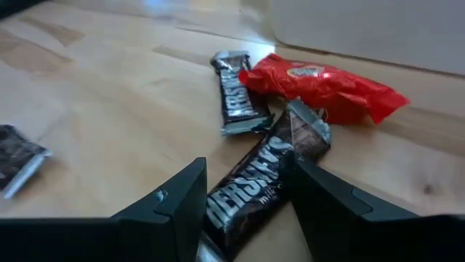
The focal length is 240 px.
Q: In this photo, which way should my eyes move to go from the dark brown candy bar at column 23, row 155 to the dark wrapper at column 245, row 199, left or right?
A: right
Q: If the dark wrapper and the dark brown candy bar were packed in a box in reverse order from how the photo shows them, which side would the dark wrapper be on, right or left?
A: left
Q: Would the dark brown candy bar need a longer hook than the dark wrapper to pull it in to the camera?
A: yes
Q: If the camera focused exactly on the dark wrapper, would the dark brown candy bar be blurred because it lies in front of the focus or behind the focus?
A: behind the focus
